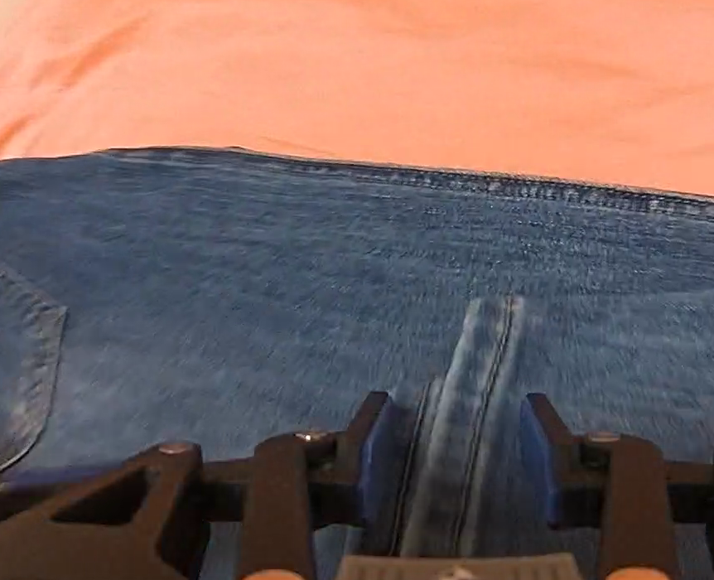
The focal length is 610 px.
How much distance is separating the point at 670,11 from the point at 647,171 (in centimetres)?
11.0

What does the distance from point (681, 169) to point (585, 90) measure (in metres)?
0.06

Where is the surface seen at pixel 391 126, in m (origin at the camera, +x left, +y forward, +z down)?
(-0.015, 0.283, -0.076)

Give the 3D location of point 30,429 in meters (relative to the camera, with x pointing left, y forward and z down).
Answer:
(0.144, 0.239, 0.061)

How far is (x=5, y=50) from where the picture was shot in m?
0.48

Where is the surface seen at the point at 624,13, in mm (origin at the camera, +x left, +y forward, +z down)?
(-132, 272, -141)

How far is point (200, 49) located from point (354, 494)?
0.35m

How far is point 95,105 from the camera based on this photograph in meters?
0.38

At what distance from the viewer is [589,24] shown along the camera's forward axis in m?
0.28

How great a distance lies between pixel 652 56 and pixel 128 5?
1.292 feet

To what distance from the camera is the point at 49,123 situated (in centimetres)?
38.8

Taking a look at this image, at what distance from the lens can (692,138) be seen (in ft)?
0.75

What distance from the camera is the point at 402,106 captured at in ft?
0.94

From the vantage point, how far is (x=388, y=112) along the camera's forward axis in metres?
0.29

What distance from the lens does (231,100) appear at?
333mm

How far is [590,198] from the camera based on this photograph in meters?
0.21

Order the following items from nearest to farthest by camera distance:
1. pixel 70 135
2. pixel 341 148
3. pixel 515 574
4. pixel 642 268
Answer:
pixel 515 574
pixel 642 268
pixel 341 148
pixel 70 135

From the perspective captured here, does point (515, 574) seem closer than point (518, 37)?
Yes

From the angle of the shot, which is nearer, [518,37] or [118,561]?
[118,561]

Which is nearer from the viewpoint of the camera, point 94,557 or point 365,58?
point 94,557

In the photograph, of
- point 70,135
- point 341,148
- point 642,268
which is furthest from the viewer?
point 70,135

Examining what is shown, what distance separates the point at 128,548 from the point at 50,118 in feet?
1.33

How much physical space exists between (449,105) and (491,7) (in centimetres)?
7.5
